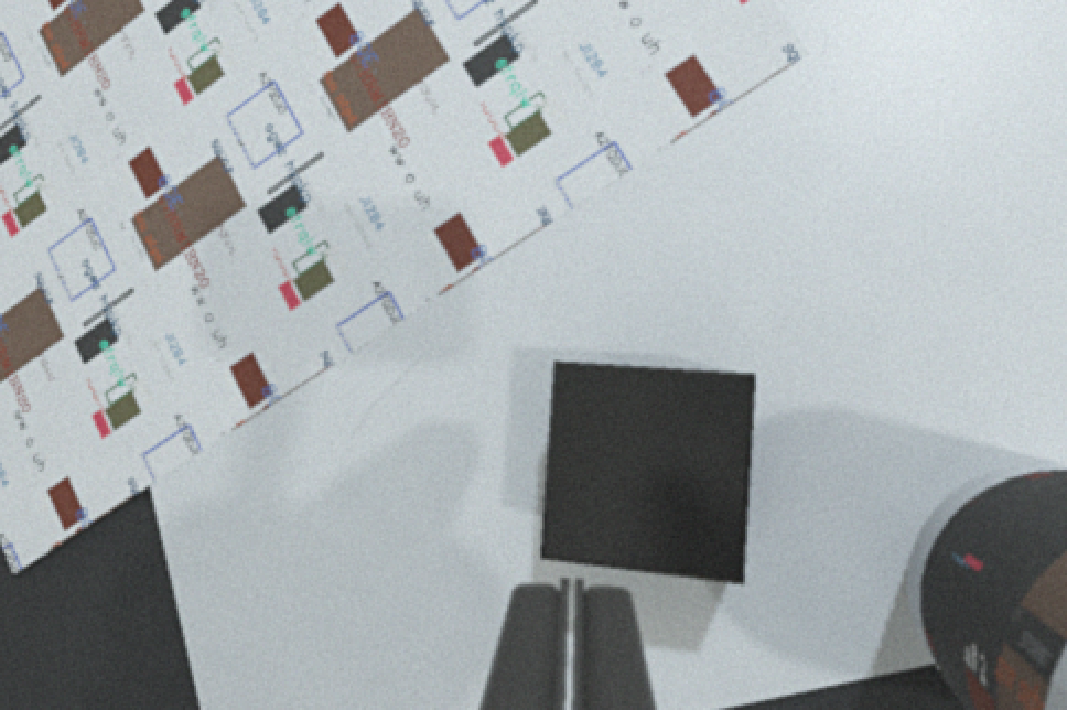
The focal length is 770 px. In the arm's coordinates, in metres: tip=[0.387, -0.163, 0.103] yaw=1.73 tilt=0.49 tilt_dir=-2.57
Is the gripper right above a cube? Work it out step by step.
Cube: at (649, 470)
Where the gripper would land: (640, 523)
Gap right in the picture ~ 0.002 m
Gap up in the picture ~ 0.012 m
Picture right, in the arm's axes = (cos(yaw), sin(yaw)) = (cos(1.73), sin(1.73)) = (-0.159, 0.987)
Picture up, in the arm's axes = (-sin(yaw), cos(yaw)) = (-0.987, -0.159)
Move = gap right * picture right + gap up * picture up = 0.002 * (-0.159, 0.987) + 0.012 * (-0.987, -0.159) = (-0.012, 0.000) m
Target = tip + move = (0.387, -0.163) + (-0.012, 0.000) = (0.375, -0.163) m
Length of the move = sqrt((-0.012)**2 + 0.000**2) = 0.012 m
Lined up (within 0.02 m)? 0.012 < 0.02, so yes
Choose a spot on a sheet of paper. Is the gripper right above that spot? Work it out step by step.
Sheet of paper: at (265, 113)
Where the gripper would land: (640, 523)
Gap right in the picture ~ -0.127 m
Gap up in the picture ~ 0.112 m
Picture right, in the arm's axes = (cos(yaw), sin(yaw)) = (cos(1.73), sin(1.73)) = (-0.159, 0.987)
Picture up, in the arm's axes = (-sin(yaw), cos(yaw)) = (-0.987, -0.159)
Move = gap right * picture right + gap up * picture up = -0.127 * (-0.159, 0.987) + 0.112 * (-0.987, -0.159) = (-0.090, -0.143) m
Target = tip + move = (0.387, -0.163) + (-0.090, -0.143) = (0.297, -0.306) m
Length of the move = sqrt((-0.090)**2 + (-0.143)**2) = 0.169 m
Lined up (within 0.02 m)? 0.169 >= 0.02, so no
